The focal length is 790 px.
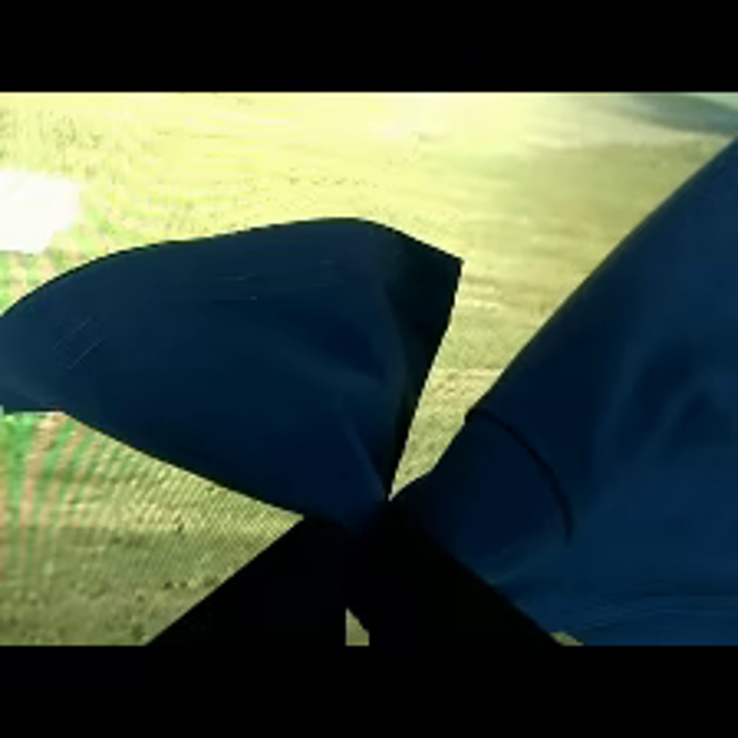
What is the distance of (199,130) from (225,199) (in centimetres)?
1.9

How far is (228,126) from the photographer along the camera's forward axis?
20.8cm

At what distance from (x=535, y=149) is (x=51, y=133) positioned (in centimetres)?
13.2

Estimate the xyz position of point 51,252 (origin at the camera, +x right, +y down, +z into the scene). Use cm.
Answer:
(-7.8, -3.5, 21.0)

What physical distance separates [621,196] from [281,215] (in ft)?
0.34

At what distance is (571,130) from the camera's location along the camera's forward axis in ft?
0.74

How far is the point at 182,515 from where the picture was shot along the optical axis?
0.25 meters

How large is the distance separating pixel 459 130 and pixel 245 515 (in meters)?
0.13

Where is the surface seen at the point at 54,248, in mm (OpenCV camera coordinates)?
(-77, -35, 210)

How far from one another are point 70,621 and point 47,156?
14.9 centimetres

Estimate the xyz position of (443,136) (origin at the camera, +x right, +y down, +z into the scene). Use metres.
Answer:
(0.028, -0.069, 0.220)

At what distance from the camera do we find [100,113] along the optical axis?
19.9cm

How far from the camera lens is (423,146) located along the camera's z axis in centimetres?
22.1

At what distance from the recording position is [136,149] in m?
0.21

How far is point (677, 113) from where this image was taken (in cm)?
22.7

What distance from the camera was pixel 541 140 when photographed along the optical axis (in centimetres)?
22.6

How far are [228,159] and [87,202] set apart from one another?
3.9cm

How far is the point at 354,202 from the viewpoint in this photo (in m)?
0.22
